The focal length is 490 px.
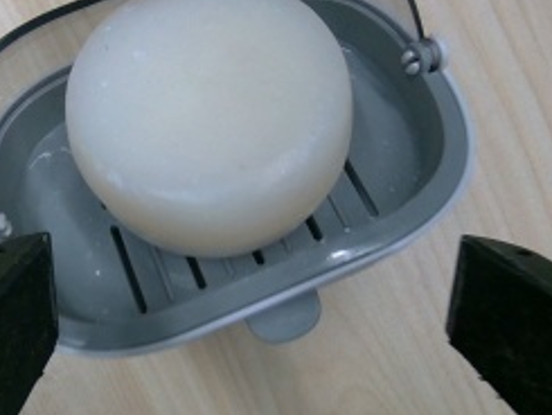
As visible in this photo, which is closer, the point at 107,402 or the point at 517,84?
the point at 107,402

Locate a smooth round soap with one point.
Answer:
(210, 116)

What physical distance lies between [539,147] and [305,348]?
0.116 metres

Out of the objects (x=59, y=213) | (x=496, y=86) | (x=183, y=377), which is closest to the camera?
(x=59, y=213)

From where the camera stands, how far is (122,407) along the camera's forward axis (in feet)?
0.547

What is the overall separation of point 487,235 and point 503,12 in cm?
8.2

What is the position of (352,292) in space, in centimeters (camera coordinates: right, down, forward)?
(2.7, 3.1, 18.4)

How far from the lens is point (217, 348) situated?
17.3 centimetres

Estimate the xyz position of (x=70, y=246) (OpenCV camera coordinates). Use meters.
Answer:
(-0.064, 0.012, 0.146)

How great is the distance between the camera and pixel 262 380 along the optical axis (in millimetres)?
178

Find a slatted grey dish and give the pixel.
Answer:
(408, 199)

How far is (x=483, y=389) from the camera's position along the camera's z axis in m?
0.198

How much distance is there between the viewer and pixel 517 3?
0.194 m

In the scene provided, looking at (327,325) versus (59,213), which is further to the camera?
(327,325)

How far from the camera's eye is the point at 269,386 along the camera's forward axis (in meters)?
0.178

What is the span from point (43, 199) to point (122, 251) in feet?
0.099

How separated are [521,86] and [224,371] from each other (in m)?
0.151

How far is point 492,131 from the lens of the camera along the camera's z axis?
194 millimetres

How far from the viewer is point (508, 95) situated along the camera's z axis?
0.195m
